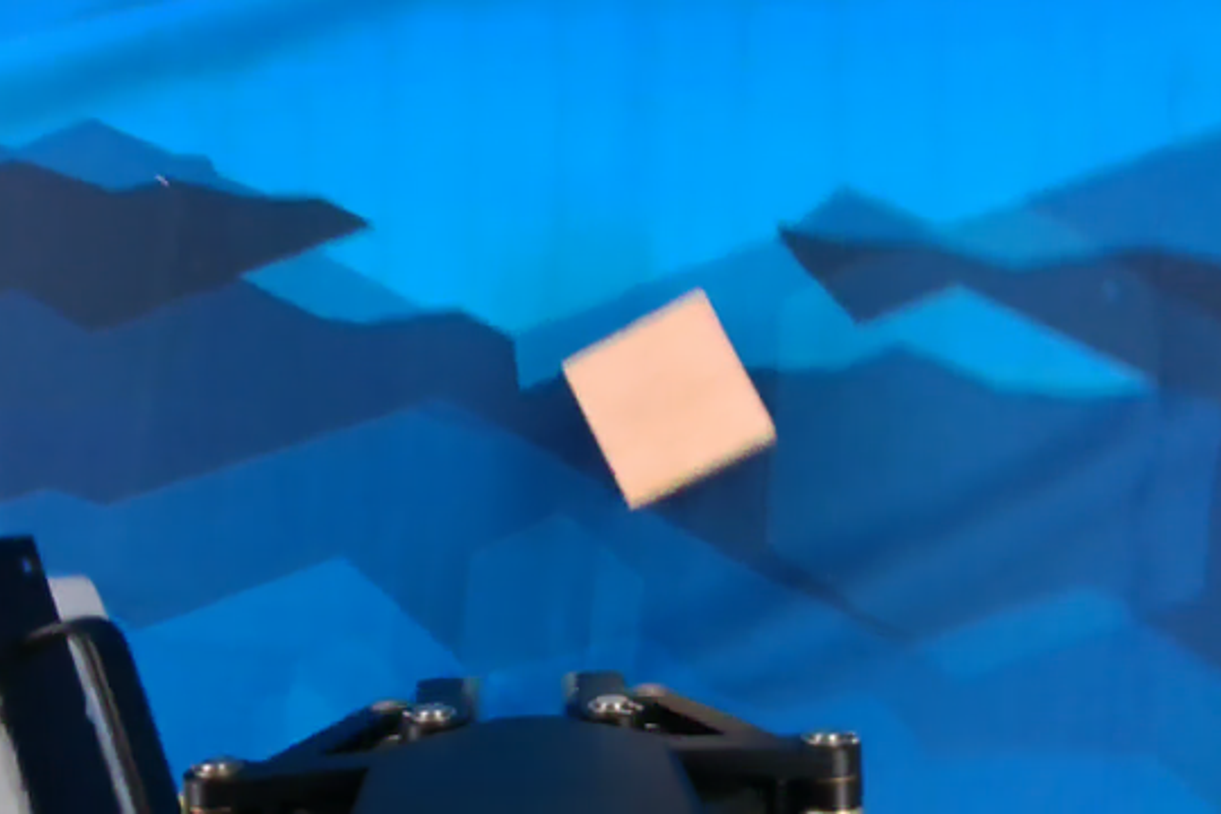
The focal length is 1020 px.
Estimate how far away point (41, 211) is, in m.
0.50
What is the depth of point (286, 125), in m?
0.48
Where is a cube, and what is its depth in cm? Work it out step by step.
Location: (668, 396)
Endpoints: (631, 325), (707, 476)
Size in pixels = sqrt((707 - 631)**2 + (476 - 325)**2) = 169 px
Real size ~ 6.4 cm
Distance = focal length * real size / size in pixels = 1020 * 6.4 / 169 = 38.6 cm
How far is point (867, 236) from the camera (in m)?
0.43
